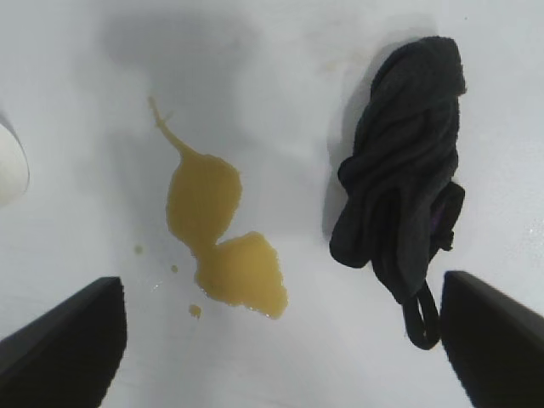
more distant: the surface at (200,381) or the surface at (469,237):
the surface at (200,381)
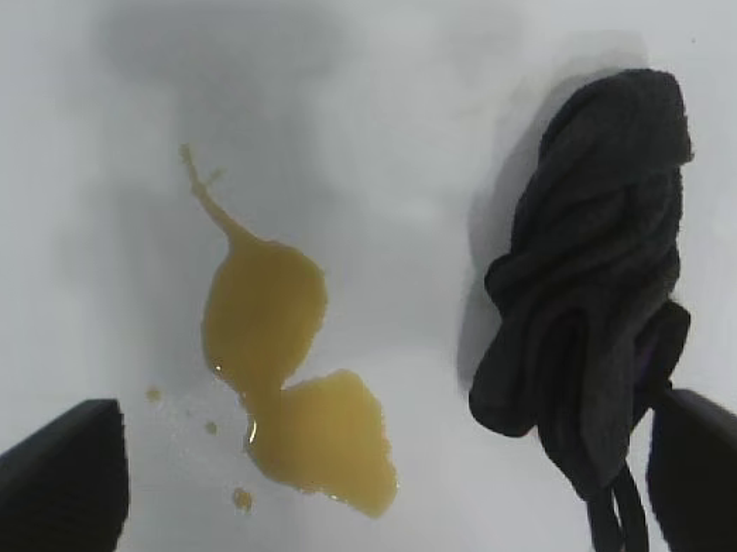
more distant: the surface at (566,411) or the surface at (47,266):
the surface at (47,266)
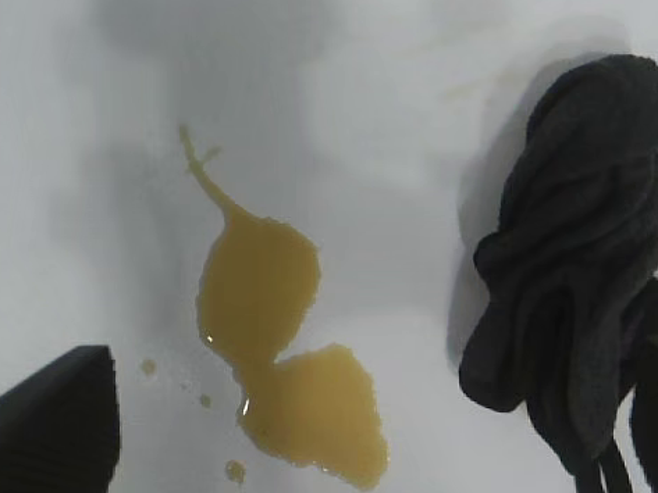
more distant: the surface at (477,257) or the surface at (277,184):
the surface at (277,184)
